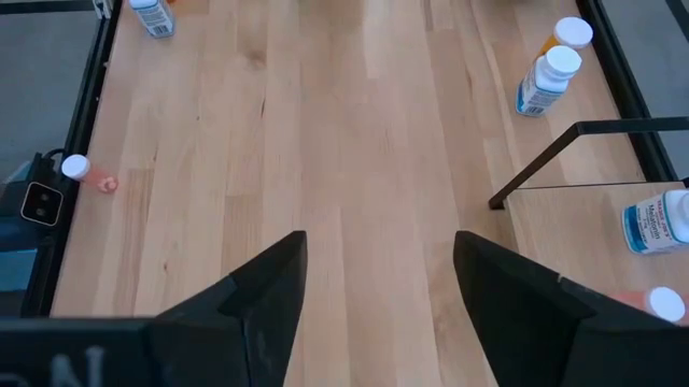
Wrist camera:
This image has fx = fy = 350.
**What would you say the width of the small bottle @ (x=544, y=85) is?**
1.9in

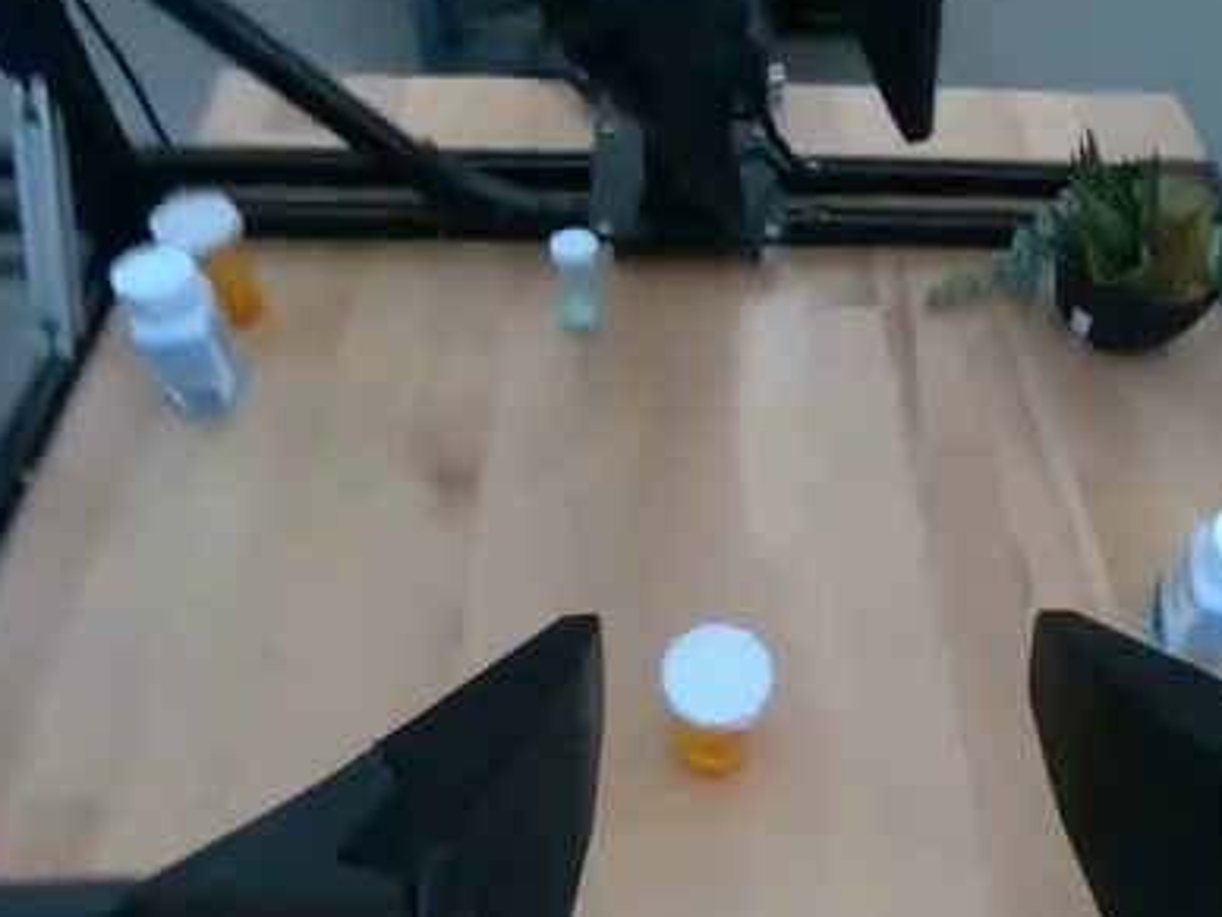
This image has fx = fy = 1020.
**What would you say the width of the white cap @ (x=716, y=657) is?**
1.8in

